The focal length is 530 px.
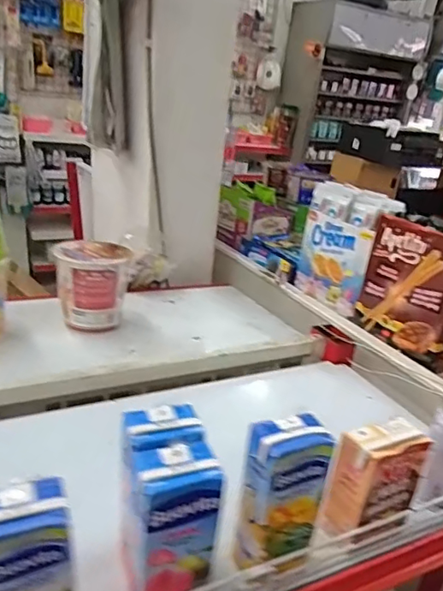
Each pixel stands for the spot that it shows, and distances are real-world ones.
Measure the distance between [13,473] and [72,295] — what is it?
0.866 ft

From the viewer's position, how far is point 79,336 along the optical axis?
778 millimetres

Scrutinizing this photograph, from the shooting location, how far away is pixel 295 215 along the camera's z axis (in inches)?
49.85

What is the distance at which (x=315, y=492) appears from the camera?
0.37 metres

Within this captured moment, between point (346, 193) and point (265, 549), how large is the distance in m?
0.68

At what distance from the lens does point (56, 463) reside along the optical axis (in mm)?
613

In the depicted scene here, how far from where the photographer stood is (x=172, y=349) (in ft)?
2.52

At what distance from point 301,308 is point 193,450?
2.130 feet

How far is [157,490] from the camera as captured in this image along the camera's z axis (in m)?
0.30

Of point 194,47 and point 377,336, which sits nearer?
point 377,336

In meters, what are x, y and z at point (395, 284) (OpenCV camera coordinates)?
(0.258, -0.009, 0.795)

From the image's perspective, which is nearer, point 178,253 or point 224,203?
point 178,253

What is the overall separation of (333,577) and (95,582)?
35.3 centimetres

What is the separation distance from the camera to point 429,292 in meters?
0.74

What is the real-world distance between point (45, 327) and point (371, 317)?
0.49 m

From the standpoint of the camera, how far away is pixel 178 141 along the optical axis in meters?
1.00

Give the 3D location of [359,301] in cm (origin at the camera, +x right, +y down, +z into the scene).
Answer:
(22.6, 1.6, 87.3)

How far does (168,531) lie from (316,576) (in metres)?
0.17

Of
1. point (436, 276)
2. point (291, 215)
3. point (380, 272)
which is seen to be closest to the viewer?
point (436, 276)

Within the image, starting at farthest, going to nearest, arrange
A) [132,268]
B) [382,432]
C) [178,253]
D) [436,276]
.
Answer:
1. [178,253]
2. [132,268]
3. [436,276]
4. [382,432]

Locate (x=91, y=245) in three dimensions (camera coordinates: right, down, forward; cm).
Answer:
(-20.1, -7.0, 84.0)

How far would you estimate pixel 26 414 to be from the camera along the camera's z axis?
1.932 feet

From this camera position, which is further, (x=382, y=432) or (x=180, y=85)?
(x=180, y=85)
